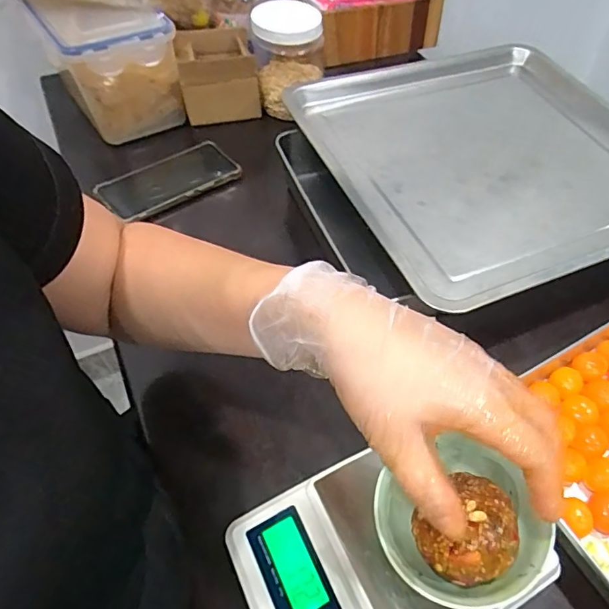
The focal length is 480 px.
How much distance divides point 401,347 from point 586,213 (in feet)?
1.287

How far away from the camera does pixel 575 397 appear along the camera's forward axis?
412mm

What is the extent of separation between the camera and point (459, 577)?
26.8 centimetres

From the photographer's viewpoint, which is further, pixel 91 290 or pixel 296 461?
pixel 296 461

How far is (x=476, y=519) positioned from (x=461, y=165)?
1.396 ft

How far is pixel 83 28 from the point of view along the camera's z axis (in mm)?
640

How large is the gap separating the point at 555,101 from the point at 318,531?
2.101 feet

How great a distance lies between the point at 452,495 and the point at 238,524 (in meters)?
0.195

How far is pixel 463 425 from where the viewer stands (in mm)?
221

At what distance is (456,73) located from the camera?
69.4 centimetres

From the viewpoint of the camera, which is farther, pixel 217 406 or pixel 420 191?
pixel 420 191

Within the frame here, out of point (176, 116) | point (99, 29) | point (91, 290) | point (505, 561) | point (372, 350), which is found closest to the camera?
point (372, 350)

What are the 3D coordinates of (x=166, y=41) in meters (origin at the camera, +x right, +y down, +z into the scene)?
(-0.164, -0.321, 0.645)

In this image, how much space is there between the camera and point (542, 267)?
0.438 metres

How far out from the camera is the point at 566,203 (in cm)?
50.7

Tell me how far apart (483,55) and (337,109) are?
0.263 metres

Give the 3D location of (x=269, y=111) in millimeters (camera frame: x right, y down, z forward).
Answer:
(-46, -281, 744)

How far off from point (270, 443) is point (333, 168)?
0.298 m

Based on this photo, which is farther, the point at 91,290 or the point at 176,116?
the point at 176,116

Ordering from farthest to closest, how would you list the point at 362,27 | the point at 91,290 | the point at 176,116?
1. the point at 362,27
2. the point at 176,116
3. the point at 91,290

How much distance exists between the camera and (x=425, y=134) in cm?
60.7

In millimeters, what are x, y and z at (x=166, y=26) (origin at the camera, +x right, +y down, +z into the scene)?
(-164, -340, 648)

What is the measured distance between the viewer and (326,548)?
335mm
